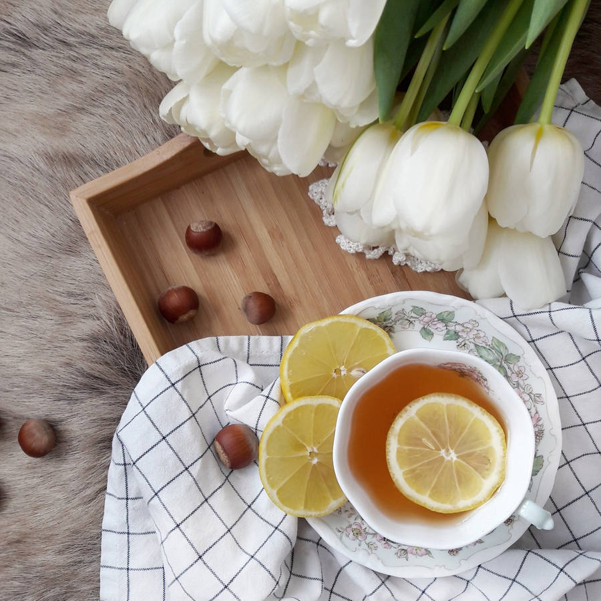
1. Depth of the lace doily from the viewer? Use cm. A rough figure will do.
Close to 51 centimetres.
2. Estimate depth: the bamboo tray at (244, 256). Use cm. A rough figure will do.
Approximately 52 centimetres.
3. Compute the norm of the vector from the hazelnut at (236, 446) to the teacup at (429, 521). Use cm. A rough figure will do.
Estimated: 10 centimetres.
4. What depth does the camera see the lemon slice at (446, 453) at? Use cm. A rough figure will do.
It's 46 centimetres away.
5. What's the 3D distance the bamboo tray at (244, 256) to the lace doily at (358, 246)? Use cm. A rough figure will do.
I'd say 6 centimetres.
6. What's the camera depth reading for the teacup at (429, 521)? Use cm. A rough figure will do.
47 centimetres, roughly.
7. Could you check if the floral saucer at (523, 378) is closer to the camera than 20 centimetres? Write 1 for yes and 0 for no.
0
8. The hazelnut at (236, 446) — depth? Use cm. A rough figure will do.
48 centimetres or so.
